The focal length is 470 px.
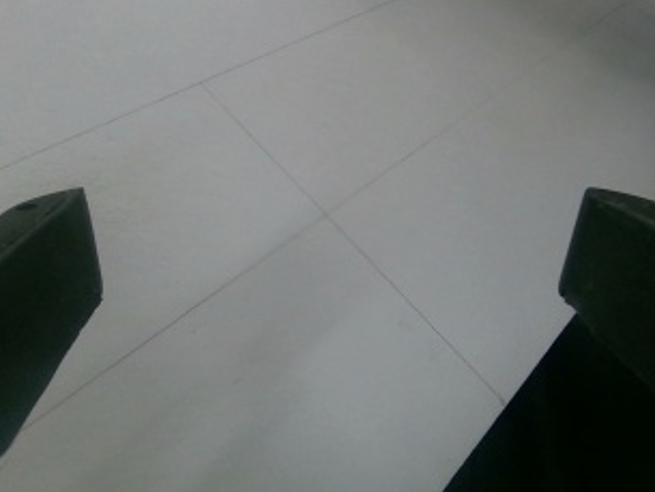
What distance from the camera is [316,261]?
0.649ft

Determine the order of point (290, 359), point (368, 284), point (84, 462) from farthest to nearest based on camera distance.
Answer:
1. point (368, 284)
2. point (290, 359)
3. point (84, 462)

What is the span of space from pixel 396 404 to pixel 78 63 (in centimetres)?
20.8

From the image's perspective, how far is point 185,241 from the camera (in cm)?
18.5

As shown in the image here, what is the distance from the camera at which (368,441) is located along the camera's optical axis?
16.8cm

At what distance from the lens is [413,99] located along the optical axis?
0.263m

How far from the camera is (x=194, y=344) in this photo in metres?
0.167

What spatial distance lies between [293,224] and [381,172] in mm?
57

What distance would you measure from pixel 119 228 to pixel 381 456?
131 millimetres

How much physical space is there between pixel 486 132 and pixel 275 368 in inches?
7.11

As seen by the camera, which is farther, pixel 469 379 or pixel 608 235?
pixel 469 379

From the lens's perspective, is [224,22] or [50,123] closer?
[50,123]

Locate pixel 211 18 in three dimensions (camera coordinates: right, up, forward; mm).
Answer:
(-64, 124, 251)

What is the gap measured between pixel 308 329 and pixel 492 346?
0.265ft

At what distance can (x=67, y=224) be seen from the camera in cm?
7.5

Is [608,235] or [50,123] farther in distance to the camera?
[50,123]

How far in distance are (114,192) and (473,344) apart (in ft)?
0.533

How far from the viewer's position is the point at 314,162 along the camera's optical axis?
0.223 metres

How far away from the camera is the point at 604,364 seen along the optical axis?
21.7 centimetres

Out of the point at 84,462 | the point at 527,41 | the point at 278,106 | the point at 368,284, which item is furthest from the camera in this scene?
the point at 527,41

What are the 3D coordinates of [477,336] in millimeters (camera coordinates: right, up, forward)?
(64, -39, 203)

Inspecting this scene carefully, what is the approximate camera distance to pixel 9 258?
0.061 metres

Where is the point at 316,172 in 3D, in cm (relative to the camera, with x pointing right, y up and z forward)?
(-0.5, 3.4, 22.0)
